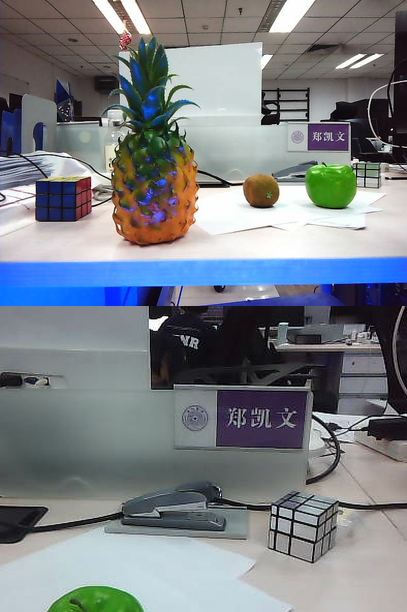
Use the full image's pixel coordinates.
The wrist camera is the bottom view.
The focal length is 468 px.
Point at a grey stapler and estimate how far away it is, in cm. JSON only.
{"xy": [174, 511], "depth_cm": 60.5}
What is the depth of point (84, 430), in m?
0.68
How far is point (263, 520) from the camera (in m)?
0.63
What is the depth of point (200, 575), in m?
0.50
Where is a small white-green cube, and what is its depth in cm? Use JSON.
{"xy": [303, 526], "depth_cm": 51.7}
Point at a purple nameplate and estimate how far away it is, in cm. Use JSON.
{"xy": [245, 419], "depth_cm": 64.3}
